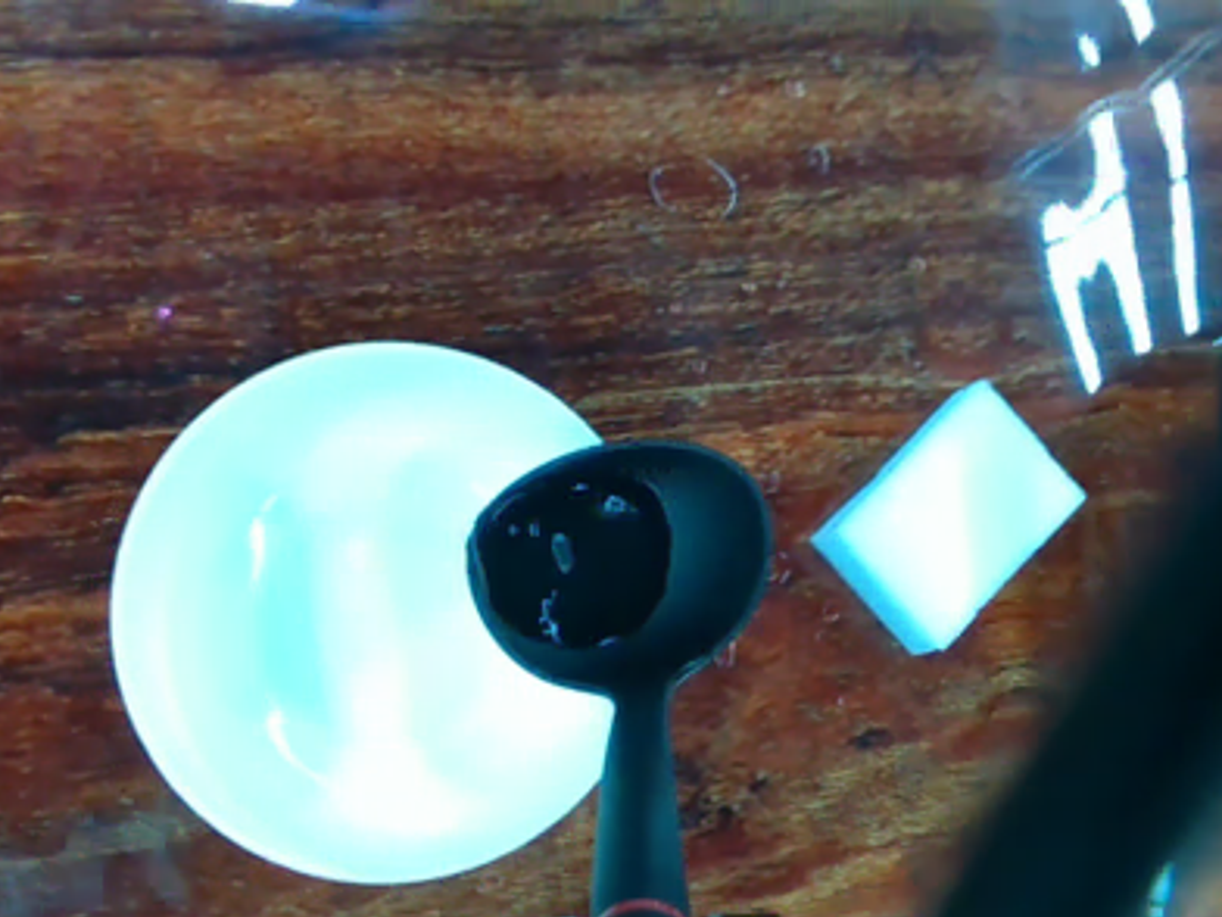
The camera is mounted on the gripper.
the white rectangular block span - 10.7 centimetres
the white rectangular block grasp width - 7.4 centimetres
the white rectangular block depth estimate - 60.1 centimetres
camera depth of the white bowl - 53.9 centimetres
